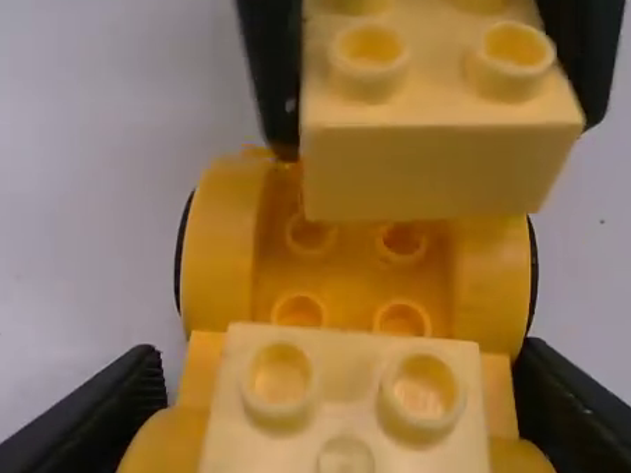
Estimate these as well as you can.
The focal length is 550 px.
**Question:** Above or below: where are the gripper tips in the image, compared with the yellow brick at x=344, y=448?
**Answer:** above

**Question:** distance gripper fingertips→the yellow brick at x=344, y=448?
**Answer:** 0.036m

